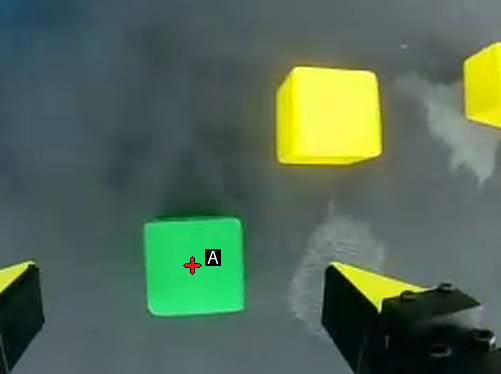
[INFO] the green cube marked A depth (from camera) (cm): 11
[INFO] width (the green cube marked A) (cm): 3
